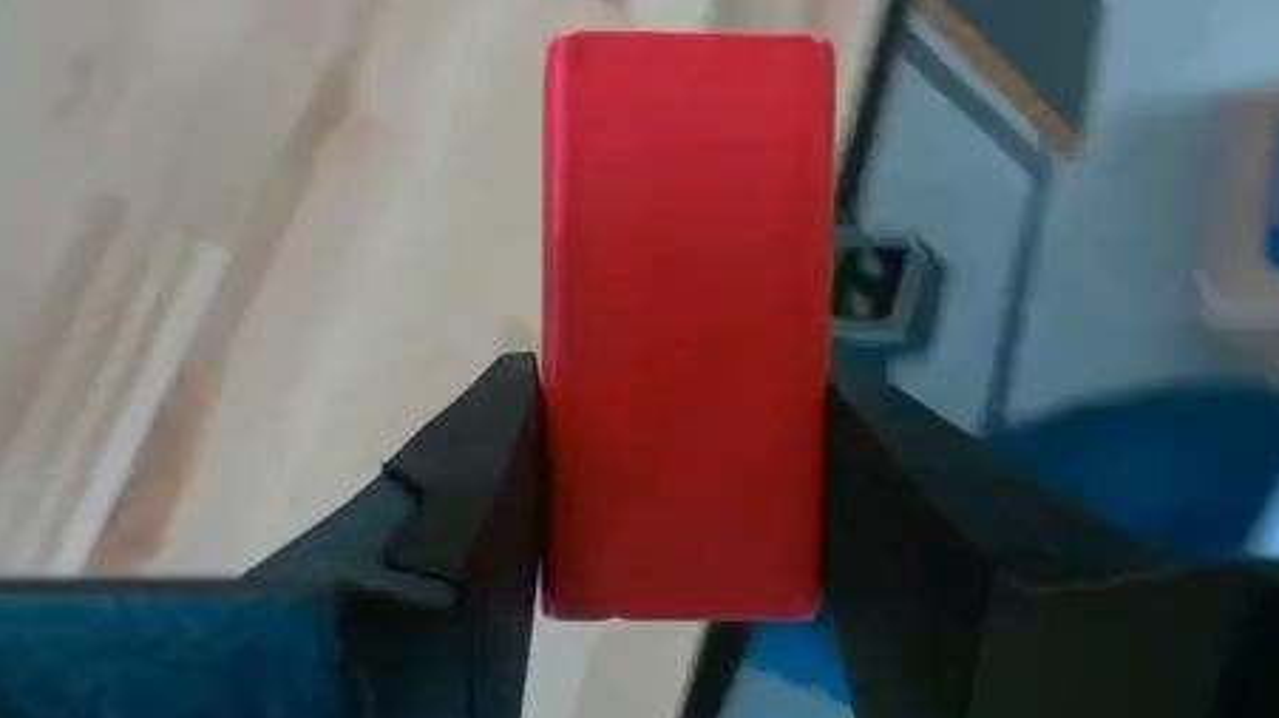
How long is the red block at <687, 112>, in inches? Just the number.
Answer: 2.3
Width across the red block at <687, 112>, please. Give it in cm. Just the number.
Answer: 2.9
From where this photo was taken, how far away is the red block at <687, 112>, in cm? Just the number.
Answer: 9.3
